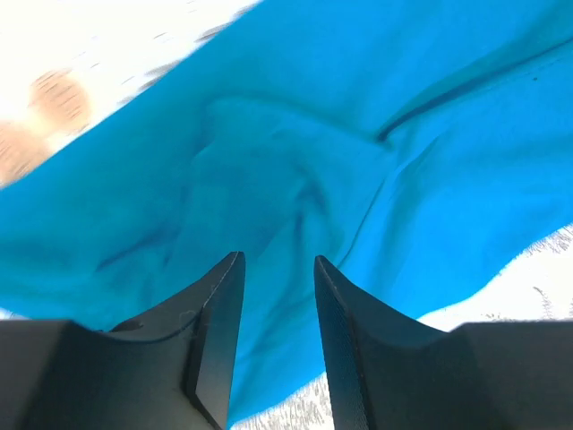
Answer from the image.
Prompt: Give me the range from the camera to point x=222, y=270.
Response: approximately 11.8 centimeters

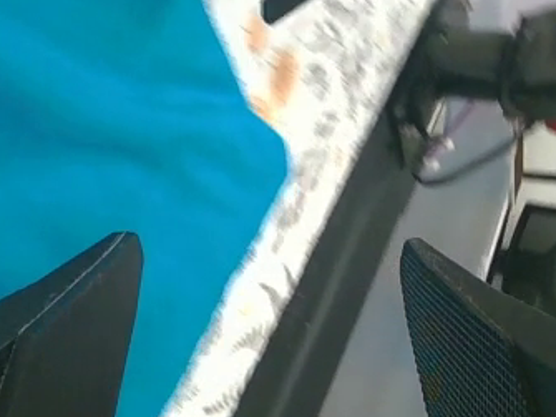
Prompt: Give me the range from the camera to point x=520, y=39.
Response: approximately 50.9 centimeters

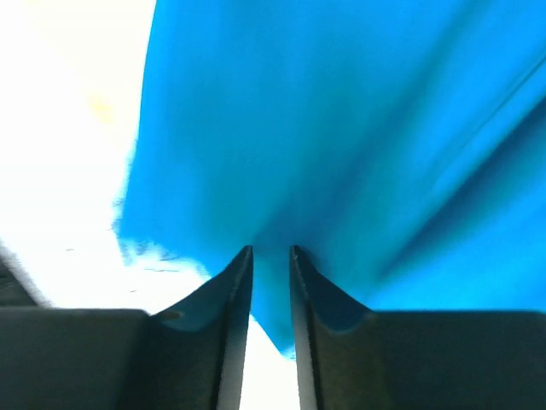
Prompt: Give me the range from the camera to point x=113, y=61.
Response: approximately 12.5 centimeters

